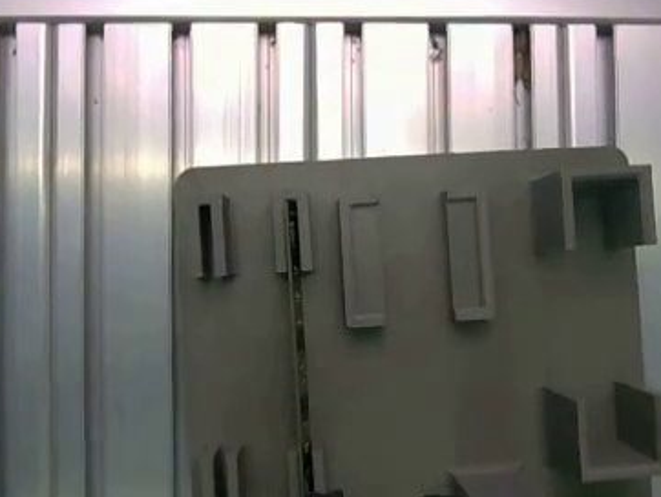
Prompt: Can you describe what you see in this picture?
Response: A dark grey board with raised slots, rectangular frames and box-like holders sits against a ridged silvery metal surface, with a thin, dark-edged strip standing in one of the slots.

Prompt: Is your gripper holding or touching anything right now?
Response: Nothing that I can see

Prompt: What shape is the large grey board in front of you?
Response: Flat, with rounded top corners

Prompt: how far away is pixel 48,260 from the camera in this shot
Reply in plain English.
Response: Pixel 48,260 sits about 33.0 centimeters away.

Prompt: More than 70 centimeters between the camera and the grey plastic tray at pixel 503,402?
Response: No

